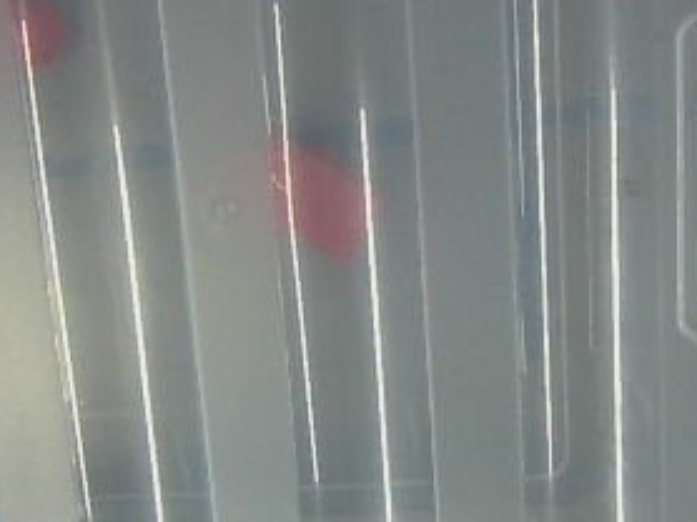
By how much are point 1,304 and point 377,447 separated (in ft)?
0.343

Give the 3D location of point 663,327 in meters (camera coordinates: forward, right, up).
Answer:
(0.300, 0.083, -0.018)

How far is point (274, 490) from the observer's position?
0.314 metres

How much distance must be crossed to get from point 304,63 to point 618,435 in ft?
0.420

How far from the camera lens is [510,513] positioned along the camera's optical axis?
313 millimetres

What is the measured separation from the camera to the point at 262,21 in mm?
286

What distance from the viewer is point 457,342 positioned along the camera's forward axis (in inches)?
11.91

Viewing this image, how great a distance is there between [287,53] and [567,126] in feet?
0.238

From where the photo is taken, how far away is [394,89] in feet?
0.946

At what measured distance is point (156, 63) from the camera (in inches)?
11.40

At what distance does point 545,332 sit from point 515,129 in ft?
0.178

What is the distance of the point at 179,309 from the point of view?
30.4 centimetres

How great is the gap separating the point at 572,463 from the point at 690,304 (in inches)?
2.08

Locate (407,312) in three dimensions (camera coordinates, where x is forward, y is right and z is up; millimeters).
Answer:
(301, 15, -13)

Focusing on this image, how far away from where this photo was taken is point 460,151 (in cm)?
29.1

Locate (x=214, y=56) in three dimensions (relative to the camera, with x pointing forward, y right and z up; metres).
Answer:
(0.288, -0.033, 0.050)

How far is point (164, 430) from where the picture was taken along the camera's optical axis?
0.312 m

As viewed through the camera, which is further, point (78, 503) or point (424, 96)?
point (78, 503)

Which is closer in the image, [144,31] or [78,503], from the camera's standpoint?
[144,31]

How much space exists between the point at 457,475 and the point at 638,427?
5.0cm
